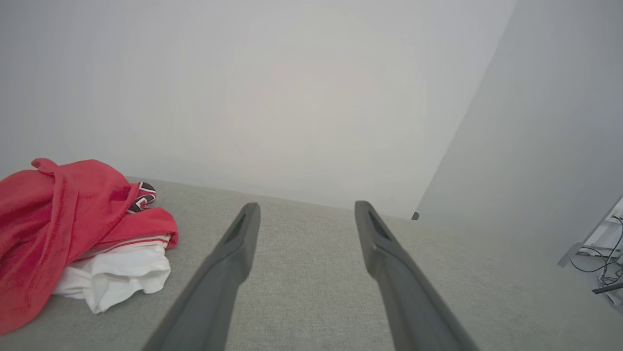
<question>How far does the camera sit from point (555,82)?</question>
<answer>66.2 cm</answer>
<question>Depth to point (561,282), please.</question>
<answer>43.7 cm</answer>
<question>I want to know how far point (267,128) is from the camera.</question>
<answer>60.0 cm</answer>
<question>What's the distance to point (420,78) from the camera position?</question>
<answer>58.9 cm</answer>
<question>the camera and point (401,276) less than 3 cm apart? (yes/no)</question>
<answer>No</answer>
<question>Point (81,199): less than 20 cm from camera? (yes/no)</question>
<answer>No</answer>
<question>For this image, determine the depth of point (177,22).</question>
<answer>47.6 cm</answer>
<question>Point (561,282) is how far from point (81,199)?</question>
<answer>78.1 cm</answer>
